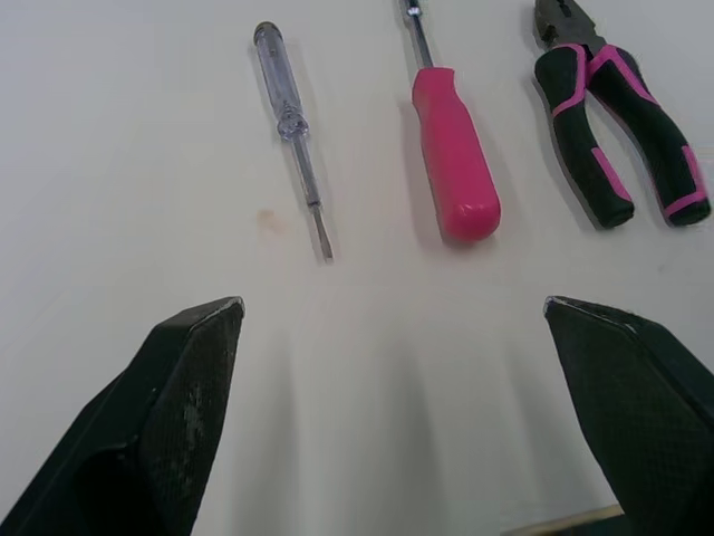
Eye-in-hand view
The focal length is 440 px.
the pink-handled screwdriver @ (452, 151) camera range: 16.9 centimetres
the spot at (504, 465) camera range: 13.7 centimetres
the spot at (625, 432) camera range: 7.3 centimetres
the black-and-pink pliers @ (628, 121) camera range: 19.9 centimetres
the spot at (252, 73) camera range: 21.2 centimetres
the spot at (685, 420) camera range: 6.1 centimetres
